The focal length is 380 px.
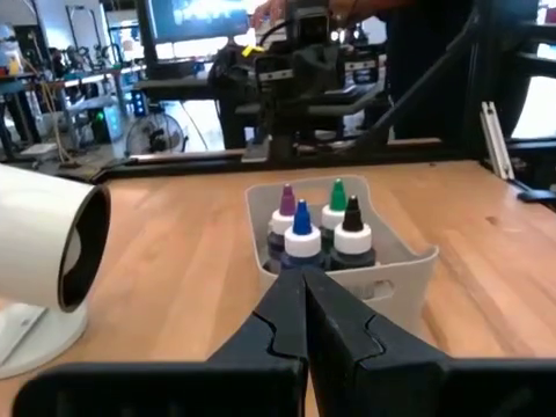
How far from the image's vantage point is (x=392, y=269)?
0.269m

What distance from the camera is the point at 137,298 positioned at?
389 mm

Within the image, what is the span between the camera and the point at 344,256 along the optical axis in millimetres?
292

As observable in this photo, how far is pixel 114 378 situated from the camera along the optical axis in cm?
3.4

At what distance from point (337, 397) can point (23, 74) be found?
4546mm

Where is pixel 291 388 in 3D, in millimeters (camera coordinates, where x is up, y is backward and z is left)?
(-17, -35, -1)

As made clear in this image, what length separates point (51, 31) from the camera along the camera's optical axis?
376.1 cm

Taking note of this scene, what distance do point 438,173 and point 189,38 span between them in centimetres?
98.5

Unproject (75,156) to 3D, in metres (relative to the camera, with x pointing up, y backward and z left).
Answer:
(0.536, -3.811, 2.108)

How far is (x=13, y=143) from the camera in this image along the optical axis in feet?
12.326

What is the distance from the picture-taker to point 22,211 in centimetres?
26.2

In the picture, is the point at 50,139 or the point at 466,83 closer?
the point at 466,83

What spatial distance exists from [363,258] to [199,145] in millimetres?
3201

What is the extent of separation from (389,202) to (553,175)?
1.268 ft

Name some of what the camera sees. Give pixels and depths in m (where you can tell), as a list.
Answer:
- black-tipped bottle (351, 229): 0.290 m
- blue-tipped bottle (301, 235): 0.300 m
- green-tipped bottle (336, 199)
- purple-tipped bottle (286, 211)

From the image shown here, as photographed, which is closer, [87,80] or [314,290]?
[314,290]

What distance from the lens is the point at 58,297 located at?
0.268 m

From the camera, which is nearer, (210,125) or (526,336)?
(526,336)
